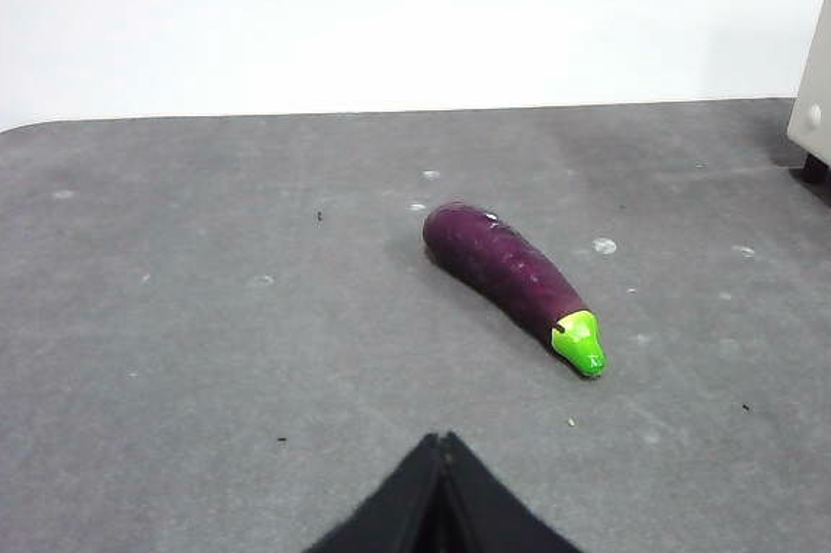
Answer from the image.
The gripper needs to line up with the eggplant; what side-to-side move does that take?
4.1 cm to the right.
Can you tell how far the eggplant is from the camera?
36.5 cm.
